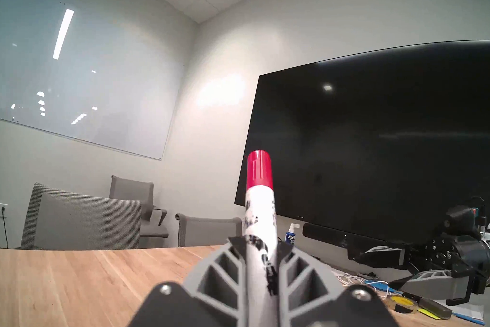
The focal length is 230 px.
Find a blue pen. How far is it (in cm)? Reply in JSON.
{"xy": [468, 318], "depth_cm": 65.1}
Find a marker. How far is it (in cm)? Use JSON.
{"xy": [260, 214], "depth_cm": 13.2}
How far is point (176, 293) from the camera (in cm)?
7.5
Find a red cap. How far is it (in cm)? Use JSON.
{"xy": [258, 155], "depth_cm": 17.0}
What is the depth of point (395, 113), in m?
1.038
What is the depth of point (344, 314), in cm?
6.8
